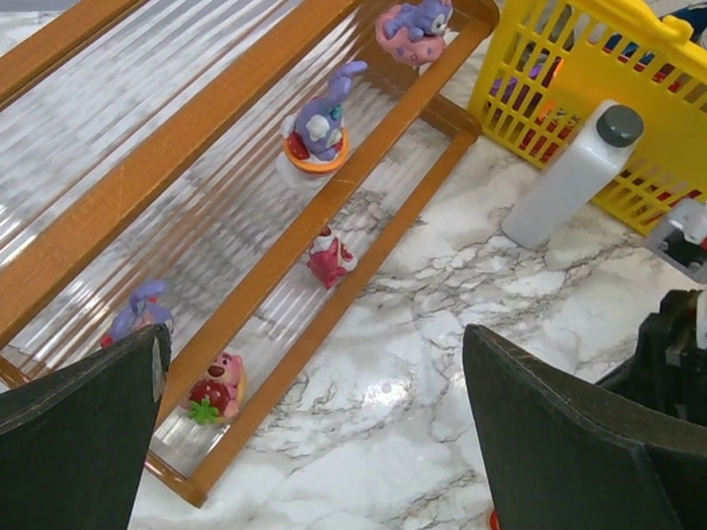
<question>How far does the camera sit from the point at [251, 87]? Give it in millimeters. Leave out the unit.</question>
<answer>266</answer>
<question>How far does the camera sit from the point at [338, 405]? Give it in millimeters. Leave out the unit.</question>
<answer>494</answer>
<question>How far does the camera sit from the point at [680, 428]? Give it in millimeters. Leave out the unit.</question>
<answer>78</answer>
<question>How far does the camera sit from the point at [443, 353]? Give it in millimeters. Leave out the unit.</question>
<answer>531</answer>
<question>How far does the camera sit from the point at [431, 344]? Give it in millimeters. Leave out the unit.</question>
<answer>532</answer>
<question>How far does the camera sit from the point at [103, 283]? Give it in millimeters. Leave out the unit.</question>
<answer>468</answer>
